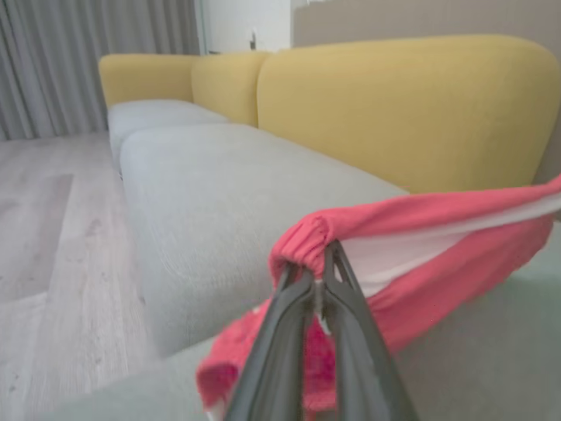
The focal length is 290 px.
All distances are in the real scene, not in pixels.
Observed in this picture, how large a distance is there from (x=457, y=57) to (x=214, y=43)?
257.0 centimetres

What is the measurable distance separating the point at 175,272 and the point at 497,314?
388 mm

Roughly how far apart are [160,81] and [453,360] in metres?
2.528

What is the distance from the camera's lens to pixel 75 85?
9.004ft

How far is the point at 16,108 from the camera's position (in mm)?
2611

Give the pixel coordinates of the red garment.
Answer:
[439, 233]

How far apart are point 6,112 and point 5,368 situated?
9.303ft

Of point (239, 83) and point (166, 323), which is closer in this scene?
point (166, 323)

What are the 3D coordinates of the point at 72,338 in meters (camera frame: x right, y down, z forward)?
(-0.491, 0.305, 0.709)

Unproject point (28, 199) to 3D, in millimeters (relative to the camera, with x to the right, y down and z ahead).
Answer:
(-1191, -50, 1469)

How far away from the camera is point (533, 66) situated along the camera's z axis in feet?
1.623

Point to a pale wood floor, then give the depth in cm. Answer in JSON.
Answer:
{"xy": [12, 233], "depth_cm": 117.6}

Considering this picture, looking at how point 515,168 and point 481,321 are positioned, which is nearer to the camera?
point 481,321

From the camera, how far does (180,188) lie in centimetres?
60.8

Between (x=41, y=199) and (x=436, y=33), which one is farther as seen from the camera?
(x=41, y=199)

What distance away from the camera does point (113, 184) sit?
1.610 m

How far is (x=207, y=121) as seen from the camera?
1440 millimetres

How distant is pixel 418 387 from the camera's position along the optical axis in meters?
0.187

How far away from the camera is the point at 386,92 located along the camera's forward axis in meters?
0.707
